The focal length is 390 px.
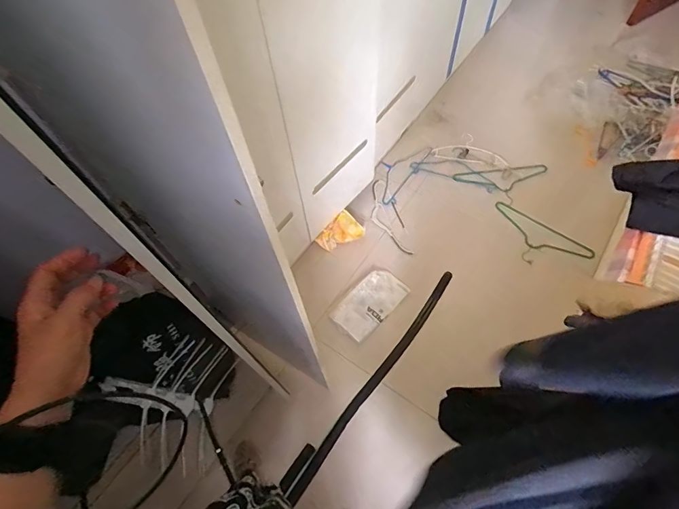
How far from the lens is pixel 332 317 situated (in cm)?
143.8

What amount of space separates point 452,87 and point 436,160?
54.9cm

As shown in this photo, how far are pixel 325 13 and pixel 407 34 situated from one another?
602 millimetres

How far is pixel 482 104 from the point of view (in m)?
2.078

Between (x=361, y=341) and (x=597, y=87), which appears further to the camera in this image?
(x=597, y=87)

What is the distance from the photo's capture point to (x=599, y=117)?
1.960m

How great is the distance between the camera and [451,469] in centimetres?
79.6

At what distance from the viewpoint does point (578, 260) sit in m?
1.515

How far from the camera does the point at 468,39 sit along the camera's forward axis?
81.86 inches

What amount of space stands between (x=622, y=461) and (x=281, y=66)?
986 millimetres

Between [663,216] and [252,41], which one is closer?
[252,41]

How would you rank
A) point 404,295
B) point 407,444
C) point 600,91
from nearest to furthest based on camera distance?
point 407,444 < point 404,295 < point 600,91

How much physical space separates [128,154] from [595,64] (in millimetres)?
2557

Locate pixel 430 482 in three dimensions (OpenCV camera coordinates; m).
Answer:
(0.198, 0.498, 0.842)

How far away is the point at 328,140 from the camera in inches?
50.77

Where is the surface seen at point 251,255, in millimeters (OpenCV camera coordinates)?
(-229, 3, 1005)

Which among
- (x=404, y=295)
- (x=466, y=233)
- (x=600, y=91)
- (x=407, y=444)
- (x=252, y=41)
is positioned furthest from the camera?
(x=600, y=91)

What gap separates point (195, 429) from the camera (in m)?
1.258

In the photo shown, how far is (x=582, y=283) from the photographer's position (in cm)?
146.2

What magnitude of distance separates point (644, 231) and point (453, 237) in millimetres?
688

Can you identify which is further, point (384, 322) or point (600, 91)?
point (600, 91)

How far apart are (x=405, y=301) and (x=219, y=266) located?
0.755 m

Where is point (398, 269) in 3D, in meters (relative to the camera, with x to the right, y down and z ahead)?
(0.240, 0.059, 1.561)
